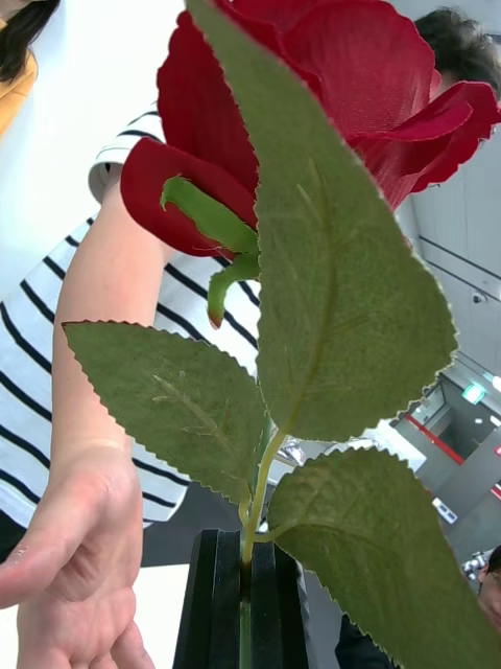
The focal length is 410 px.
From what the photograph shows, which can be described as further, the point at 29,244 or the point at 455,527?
the point at 455,527

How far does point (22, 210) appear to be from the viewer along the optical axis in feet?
5.088

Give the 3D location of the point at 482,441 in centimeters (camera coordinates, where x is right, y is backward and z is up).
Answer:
(284.7, -492.6, -129.6)

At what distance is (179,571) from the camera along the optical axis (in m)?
0.793

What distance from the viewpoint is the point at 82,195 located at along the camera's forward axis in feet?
5.508

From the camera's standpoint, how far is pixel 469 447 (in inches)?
194.31

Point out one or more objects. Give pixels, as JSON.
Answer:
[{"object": "red flower", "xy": [334, 104]}]

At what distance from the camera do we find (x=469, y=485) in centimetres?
473.1

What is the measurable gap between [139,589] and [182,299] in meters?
0.489

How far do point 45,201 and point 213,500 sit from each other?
8.107 feet

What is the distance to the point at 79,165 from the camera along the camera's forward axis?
5.225ft

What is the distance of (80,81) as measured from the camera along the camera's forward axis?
4.679 ft

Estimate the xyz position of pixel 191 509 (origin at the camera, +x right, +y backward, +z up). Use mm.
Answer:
(-381, -2753, -1179)

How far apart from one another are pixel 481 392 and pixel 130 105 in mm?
5135

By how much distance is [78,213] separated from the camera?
1.717 metres

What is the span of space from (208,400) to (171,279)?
1.597 ft
